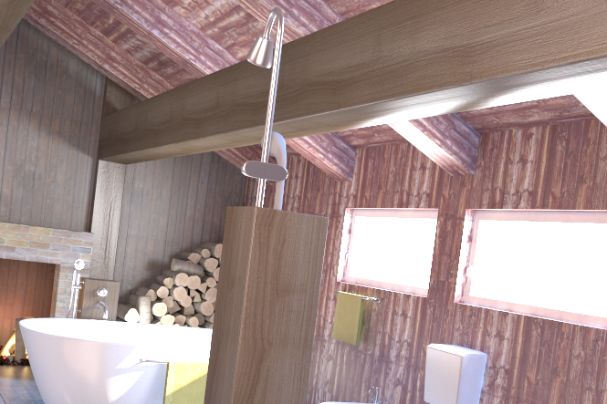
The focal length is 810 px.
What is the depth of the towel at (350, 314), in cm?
598.9
